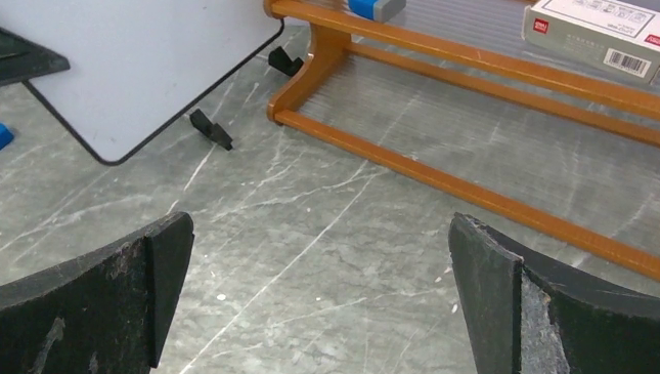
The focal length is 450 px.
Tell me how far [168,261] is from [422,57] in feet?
1.889

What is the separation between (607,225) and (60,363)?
0.493 m

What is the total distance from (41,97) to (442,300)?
43.8 centimetres

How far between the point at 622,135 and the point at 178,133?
0.564 metres

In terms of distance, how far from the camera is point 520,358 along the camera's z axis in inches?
3.68

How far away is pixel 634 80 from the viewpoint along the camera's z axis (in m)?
0.348

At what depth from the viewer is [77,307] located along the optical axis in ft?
0.288

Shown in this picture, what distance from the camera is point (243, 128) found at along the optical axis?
0.604 metres

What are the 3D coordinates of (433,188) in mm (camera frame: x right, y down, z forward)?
(118, 1, 503)

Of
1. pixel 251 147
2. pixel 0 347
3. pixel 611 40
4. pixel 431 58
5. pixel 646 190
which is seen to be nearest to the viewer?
pixel 0 347

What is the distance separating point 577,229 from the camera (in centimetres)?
43.3

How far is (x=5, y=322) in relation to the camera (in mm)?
69

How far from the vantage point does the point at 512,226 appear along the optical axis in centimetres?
46.0

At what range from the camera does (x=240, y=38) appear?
562mm

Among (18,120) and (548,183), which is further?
(18,120)

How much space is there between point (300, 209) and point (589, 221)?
307mm

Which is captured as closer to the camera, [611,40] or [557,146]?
[611,40]

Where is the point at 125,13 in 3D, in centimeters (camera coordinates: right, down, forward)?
(-22.1, -18.7, 47.2)

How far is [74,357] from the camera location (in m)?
0.087

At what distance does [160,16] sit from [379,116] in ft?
0.953

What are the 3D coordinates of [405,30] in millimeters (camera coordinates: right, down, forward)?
(76, -157, 436)

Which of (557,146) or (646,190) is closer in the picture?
(646,190)

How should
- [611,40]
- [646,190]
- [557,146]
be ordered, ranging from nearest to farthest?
[611,40] → [646,190] → [557,146]
